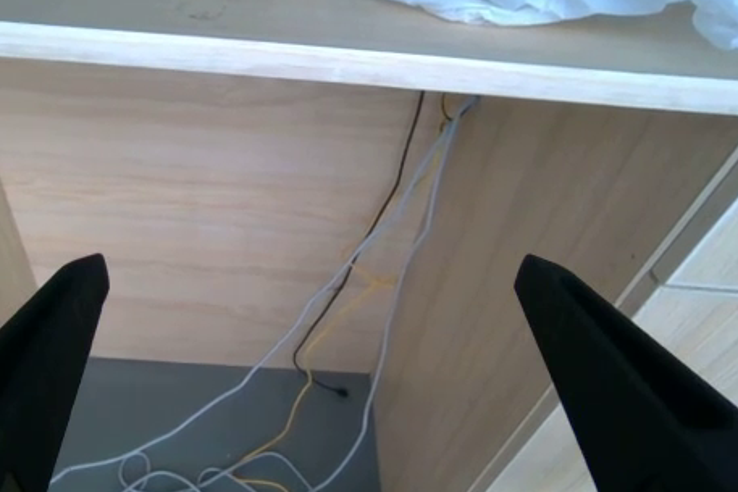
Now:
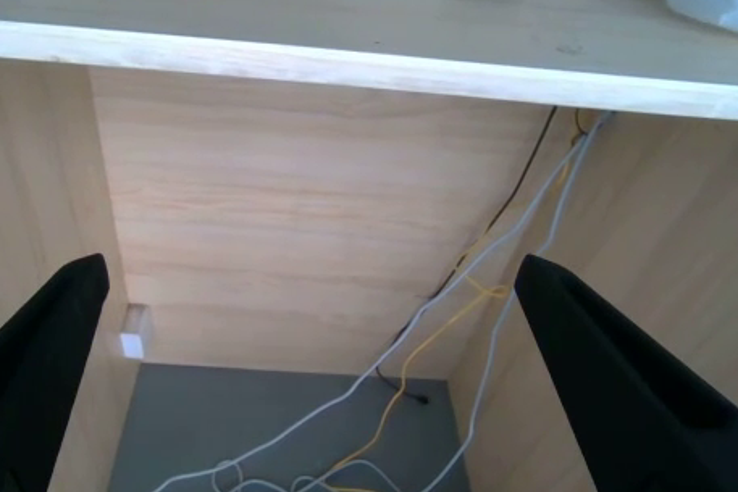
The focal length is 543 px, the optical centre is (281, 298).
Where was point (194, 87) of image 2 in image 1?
[66, 77]
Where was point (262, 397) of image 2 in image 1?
[181, 389]
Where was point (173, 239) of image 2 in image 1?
[72, 229]
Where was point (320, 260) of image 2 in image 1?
[221, 251]
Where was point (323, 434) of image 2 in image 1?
[237, 426]
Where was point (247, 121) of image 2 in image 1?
[123, 111]
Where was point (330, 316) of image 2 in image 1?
[241, 308]
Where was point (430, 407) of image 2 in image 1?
[348, 400]
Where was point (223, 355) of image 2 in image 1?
[143, 347]
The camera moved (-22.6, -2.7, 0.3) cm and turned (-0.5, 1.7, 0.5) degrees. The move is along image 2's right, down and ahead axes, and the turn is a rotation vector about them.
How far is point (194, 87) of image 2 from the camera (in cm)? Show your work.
In image 1: (66, 77)
Lens distortion: small
Without the rotation = (66, 77) rotated by (0.5, -1.7, -0.5) degrees = (44, 71)
Parallax in x = 44 − 194 = -150 px
Pixels from centre = 44 − 281 = -237 px
Depth = (focal length × move right − pixels from centre × move ahead) ÷ parallax = (543 × (-22.6) − (-237) × 0.3) ÷ (-150) = (-12271.8 − (-71.1)) ÷ (-150) = -12200.7 ÷ (-150) = 81.3 cm
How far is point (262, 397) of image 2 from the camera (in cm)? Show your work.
In image 1: (181, 389)
Lens distortion: small
Without the rotation = (181, 389) rotated by (0.5, -1.7, -0.5) degrees = (165, 386)
Parallax in x = 165 − 262 = -97 px
Pixels from centre = 165 − 281 = -116 px
Depth = (focal length × move right − pixels from centre × move ahead) ÷ parallax = (543 × (-22.6) − (-116) × 0.3) ÷ (-97) = (-12271.8 − (-34.8)) ÷ (-97) = -12237 ÷ (-97) = 126.2 cm
